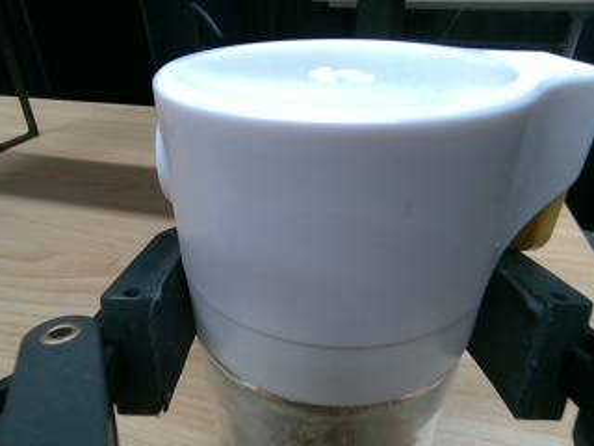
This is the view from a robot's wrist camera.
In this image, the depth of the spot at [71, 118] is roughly 57 cm.
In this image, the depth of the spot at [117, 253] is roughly 30 cm.
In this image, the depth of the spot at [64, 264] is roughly 29 cm.
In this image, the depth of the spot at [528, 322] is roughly 7 cm.
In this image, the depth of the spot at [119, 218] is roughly 34 cm.
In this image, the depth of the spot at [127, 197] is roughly 37 cm.
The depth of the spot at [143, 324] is 7 cm.
